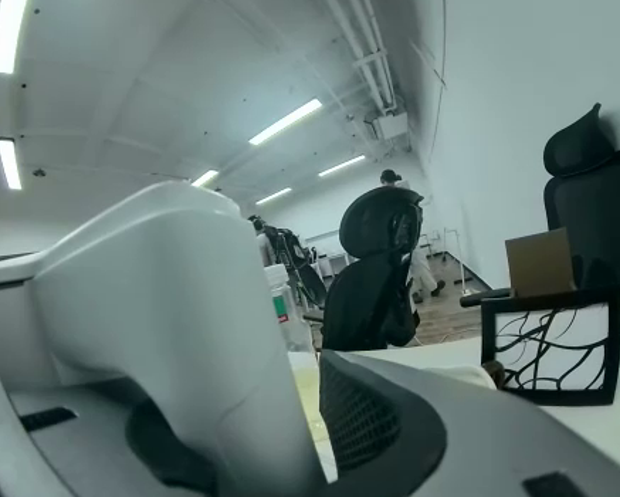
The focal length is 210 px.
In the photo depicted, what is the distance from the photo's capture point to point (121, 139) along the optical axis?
2.705 m

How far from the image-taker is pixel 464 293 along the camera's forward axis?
7.595 ft

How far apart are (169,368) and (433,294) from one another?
11.321 ft

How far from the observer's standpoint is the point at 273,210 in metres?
5.785

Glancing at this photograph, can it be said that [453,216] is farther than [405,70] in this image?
Yes

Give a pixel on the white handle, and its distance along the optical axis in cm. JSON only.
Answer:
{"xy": [170, 293], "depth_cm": 5.8}

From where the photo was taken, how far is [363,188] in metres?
5.401

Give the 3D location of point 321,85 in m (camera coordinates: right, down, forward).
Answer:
(0.249, -2.758, 3.131)

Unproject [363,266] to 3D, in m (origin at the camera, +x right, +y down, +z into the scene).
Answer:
(0.125, 0.041, 0.492)

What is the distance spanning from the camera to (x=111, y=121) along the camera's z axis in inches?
88.21

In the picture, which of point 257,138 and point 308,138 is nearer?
point 257,138

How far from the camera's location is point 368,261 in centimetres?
49.3

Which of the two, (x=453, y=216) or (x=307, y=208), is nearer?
(x=453, y=216)

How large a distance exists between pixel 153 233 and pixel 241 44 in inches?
131.42

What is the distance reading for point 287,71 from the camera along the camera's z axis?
2.671 m

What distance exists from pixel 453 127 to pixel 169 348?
2712 millimetres

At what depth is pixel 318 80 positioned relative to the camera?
297.9cm

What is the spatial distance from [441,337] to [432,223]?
4470mm
